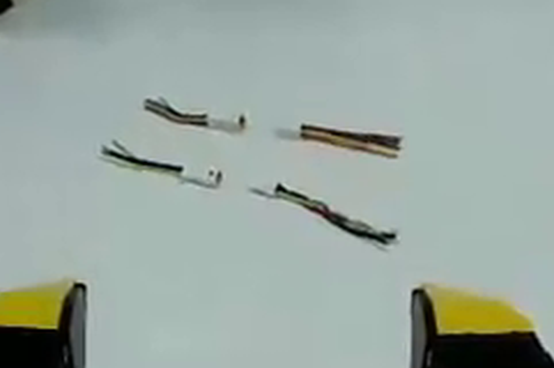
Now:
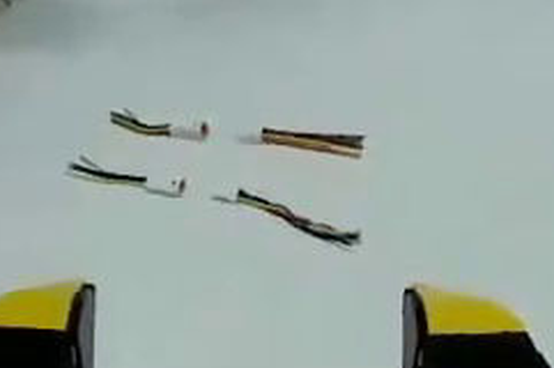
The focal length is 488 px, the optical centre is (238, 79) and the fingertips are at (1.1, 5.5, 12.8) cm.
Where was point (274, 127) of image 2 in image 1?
[313, 123]
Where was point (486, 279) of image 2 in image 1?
[503, 279]
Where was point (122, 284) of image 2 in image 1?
[152, 272]
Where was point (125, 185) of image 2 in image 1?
[159, 173]
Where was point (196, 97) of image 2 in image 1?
[230, 90]
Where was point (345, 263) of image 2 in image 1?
[378, 261]
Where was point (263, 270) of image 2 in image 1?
[297, 264]
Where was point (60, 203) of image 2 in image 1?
[91, 188]
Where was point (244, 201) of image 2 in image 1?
[282, 195]
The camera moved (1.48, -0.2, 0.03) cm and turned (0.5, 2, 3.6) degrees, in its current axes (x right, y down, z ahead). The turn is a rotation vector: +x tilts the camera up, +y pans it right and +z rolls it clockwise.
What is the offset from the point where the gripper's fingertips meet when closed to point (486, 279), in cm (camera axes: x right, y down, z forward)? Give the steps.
In image 1: (503, 279)
Lens distortion: too large to triangulate
Depth by eye: about 19.4 cm
Right of the camera: about 11.7 cm
Down from the camera: about 9.4 cm
Offset = (right, down, depth) - fingertips = (11.7, 9.4, 19.4) - (1.1, 5.5, 12.8) = (10.6, 3.9, 6.6) cm
Is that point where the fingertips would close? no
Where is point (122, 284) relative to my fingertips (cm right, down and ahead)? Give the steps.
In image 1: (152, 272)
Lens distortion: too large to triangulate
Depth by eye: about 24.6 cm
Right of the camera: about -6.3 cm
Down from the camera: about 11.3 cm
Offset = (right, down, depth) - fingertips = (-6.3, 11.3, 24.6) - (1.1, 5.5, 12.8) = (-7.4, 5.8, 11.8) cm
Is that point where the fingertips would close? no
